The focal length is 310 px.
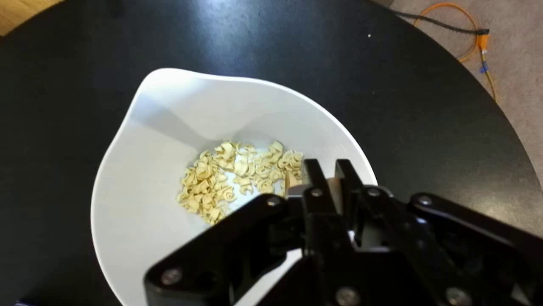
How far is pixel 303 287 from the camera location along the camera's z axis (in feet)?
0.271

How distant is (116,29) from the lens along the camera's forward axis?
1.476 ft

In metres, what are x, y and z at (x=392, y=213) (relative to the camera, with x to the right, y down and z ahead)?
(0.041, 0.021, 0.107)

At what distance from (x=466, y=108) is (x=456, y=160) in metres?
0.079

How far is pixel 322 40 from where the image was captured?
0.459m

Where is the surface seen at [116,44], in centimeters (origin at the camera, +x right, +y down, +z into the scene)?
(-22.7, -15.7, 45.1)

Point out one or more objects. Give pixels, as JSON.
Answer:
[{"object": "bowl", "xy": [136, 237]}, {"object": "handle", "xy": [334, 185]}]

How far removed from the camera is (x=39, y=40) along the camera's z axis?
1.471 feet

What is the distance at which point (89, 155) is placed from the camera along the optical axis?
460mm

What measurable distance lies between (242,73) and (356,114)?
7.05 inches

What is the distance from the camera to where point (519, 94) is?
4.275 ft

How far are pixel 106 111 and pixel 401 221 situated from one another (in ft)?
1.520

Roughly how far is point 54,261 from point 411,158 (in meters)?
0.560

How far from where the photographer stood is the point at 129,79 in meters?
0.454

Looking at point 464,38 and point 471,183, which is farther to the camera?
point 464,38

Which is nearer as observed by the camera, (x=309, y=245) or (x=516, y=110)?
(x=309, y=245)

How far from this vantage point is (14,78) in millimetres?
450

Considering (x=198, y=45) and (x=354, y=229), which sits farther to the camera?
(x=198, y=45)
